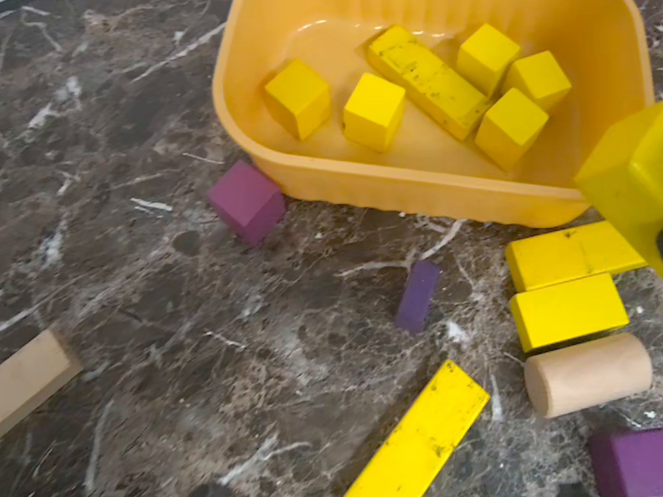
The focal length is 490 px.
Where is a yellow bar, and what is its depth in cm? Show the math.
Pixel: (411, 457)
Endpoints: (388, 437), (437, 473)
Size in the image = sqrt((437 - 388)^2 + (473 - 437)^2) = 61 px
True size ≈ 2.9 cm
Depth = focal length * true size / size in the image = 490 * 2.9 / 61 = 23.3 cm
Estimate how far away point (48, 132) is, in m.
0.32
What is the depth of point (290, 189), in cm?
29.3
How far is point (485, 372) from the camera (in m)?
0.28
